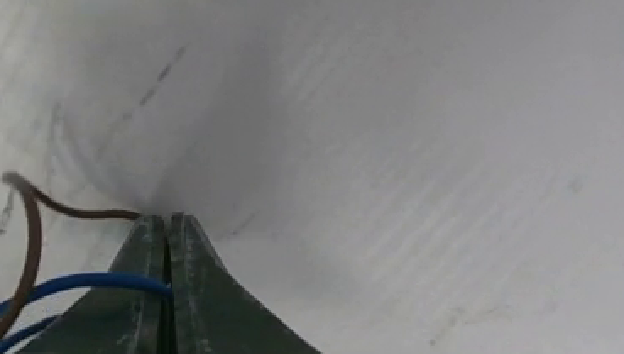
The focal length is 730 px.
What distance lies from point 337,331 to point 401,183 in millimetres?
38

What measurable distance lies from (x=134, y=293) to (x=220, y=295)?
0.039 feet

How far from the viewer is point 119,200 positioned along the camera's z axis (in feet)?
0.480

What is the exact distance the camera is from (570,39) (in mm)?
150

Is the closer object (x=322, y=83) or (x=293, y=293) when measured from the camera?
(x=322, y=83)

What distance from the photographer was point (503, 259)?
0.170 metres

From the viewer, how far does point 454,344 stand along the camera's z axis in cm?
17.9

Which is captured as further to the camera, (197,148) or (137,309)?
(197,148)

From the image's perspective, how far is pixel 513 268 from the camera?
0.564 feet

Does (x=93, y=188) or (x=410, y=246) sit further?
(x=410, y=246)

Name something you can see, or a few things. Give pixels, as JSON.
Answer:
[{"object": "blue cable", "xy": [95, 280]}]

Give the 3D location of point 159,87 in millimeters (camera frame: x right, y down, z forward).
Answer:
(-29, -17, 138)

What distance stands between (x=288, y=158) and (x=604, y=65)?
6.4 cm

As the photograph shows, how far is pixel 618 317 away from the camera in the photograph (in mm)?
183

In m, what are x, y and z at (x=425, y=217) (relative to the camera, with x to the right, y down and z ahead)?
(0.023, 0.008, 0.162)

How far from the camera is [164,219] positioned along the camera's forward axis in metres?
0.148

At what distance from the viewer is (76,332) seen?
0.274 feet
